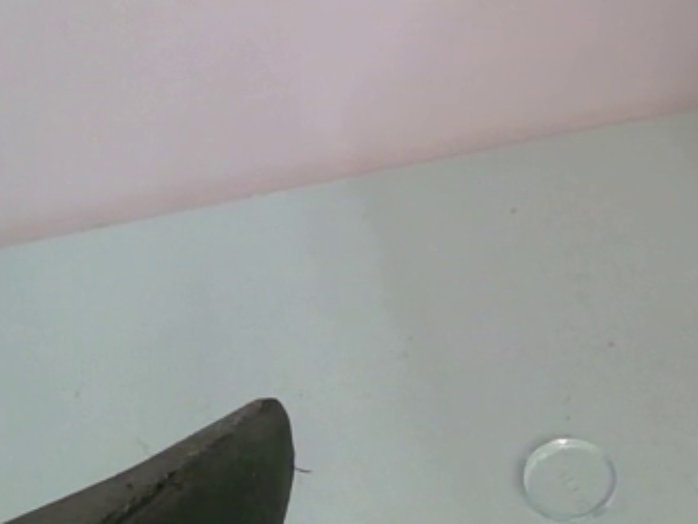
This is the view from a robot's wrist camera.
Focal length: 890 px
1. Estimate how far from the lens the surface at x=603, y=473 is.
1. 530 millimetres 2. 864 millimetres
1
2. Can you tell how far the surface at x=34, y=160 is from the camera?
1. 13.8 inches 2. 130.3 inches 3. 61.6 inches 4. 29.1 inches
4
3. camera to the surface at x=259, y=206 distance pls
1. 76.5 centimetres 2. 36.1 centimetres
1
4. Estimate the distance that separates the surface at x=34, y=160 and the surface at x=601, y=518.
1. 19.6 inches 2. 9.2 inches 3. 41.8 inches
1
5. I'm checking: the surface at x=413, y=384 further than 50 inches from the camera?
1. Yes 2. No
2
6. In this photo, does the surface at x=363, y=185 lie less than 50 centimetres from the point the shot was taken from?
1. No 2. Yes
1
